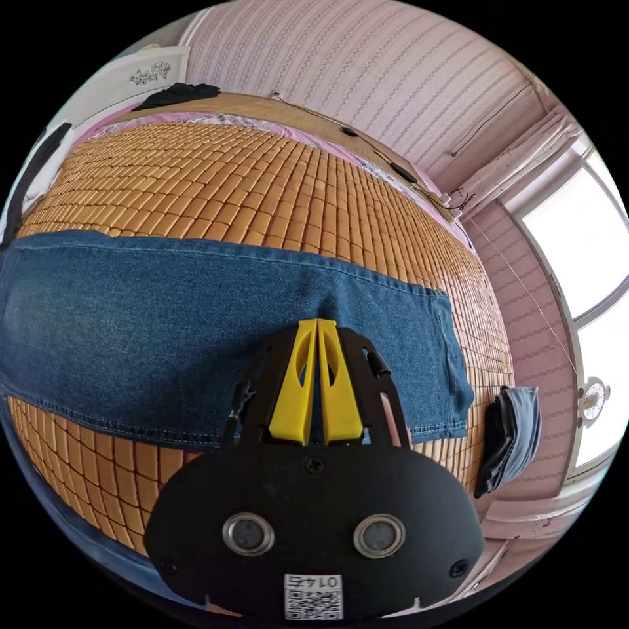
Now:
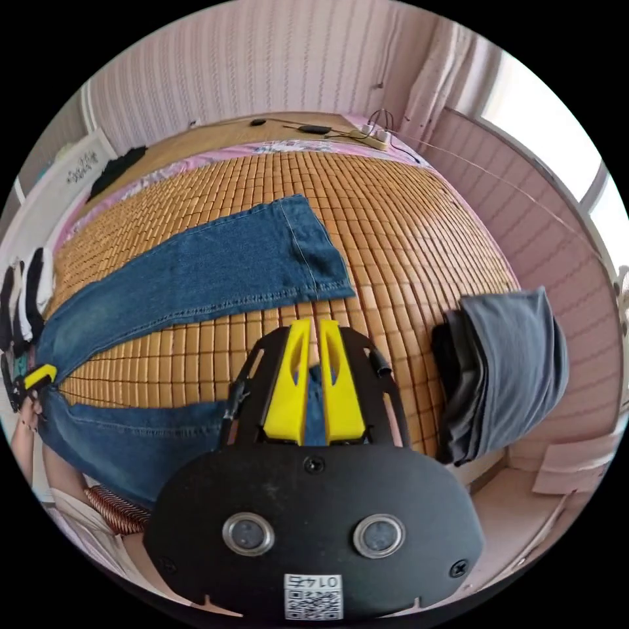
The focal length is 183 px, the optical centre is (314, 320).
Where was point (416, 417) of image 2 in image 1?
[472, 464]
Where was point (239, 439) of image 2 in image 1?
on the gripper
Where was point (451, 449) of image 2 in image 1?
[487, 484]
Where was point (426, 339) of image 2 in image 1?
[483, 412]
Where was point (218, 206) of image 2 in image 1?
[357, 212]
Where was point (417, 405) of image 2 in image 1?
[474, 456]
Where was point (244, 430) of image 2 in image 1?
on the gripper
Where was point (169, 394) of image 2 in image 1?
hidden
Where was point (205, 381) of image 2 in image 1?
hidden
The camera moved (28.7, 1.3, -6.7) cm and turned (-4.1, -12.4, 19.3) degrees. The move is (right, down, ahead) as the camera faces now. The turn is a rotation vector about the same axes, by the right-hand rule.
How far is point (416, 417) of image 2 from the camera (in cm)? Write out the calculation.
In image 1: (472, 464)
Lens distortion: too large to triangulate
Depth ≈ 20.9 cm
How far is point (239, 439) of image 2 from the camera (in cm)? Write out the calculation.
In image 1: it moves with the camera, so can't triangulate
Depth ≈ 5.4 cm
